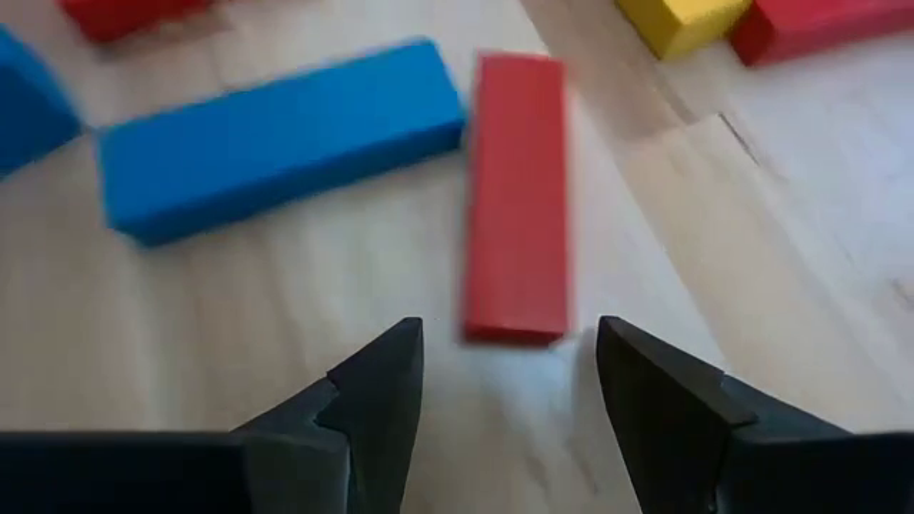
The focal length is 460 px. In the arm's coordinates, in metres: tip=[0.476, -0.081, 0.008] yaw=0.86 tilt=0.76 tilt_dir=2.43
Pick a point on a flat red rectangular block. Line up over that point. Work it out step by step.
Flat red rectangular block: pixel (516, 196)
Where the gripper would land: (507, 339)
Error right in the picture ≈ 0.002 m
Error up in the picture ≈ 0.033 m
Picture right, in the arm's axes = (cos(yaw), sin(yaw)) = (cos(0.86), sin(0.86)) = (0.652, 0.758)
Picture up, in the arm's axes = (-sin(yaw), cos(yaw)) = (-0.758, 0.652)
Move = error right × picture right + error up × picture up = 0.002 × (0.652, 0.758) + 0.033 × (-0.758, 0.652) = (-0.024, 0.023) m
Target = tip + move = (0.476, -0.081) + (-0.024, 0.023) = (0.452, -0.058) m
Length of the move = √((-0.024)² + 0.023²) = 0.033 m
Already lined up (within 0.02 m)? 0.033 ≥ 0.02, so no
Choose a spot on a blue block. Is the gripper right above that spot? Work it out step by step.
Blue block: pixel (279, 136)
Where the gripper would land: (507, 339)
Error right in the picture ≈ -0.057 m
Error up in the picture ≈ 0.050 m
Picture right, in the arm's axes = (cos(yaw), sin(yaw)) = (cos(0.86), sin(0.86)) = (0.652, 0.758)
Picture up, in the arm's axes = (-sin(yaw), cos(yaw)) = (-0.758, 0.652)
Move = error right × picture right + error up × picture up = -0.057 × (0.652, 0.758) + 0.050 × (-0.758, 0.652) = (-0.075, -0.011) m
Target = tip + move = (0.476, -0.081) + (-0.075, -0.011) = (0.401, -0.092) m
Length of the move = √((-0.075)² + (-0.011)²) = 0.076 m
Lined up (within 0.02 m)? 0.076 ≥ 0.02, so no
